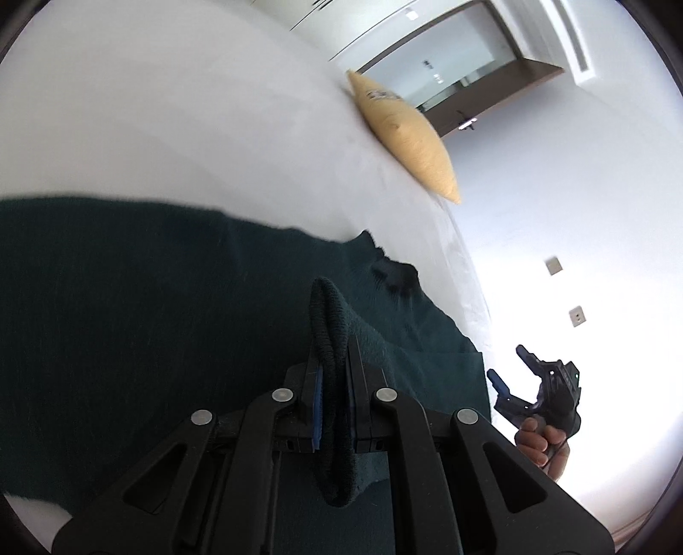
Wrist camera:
When you look at this picture and think about how far things are from the camera, which would you say is nearer, the spot at pixel (443, 155) or the spot at pixel (193, 97)?
Answer:
the spot at pixel (193, 97)
Any idea how far the spot at pixel (244, 168) is from the spot at pixel (311, 208)? Use millimeters. No need to be exact.
Answer:
78 mm
in the picture how much farther away the spot at pixel (364, 175) is than the spot at pixel (311, 208)
Use millimeters. No need to be exact.
Answer:
164 mm
The spot at pixel (527, 328) — depth? Use millimeters. No need to be exact.
Answer:
1313 mm
What depth does the camera see the spot at pixel (244, 168) at? Use millimeters. No need to be exact.
Answer:
203 mm
Find out if the spot at pixel (354, 158) is farther than 950 mm from the camera
Yes or no?
Answer:
no
What's the 3D distance the spot at pixel (354, 158) to the spot at pixel (443, 155)? Use millimeters. No need to be exact.
Answer:
357 mm
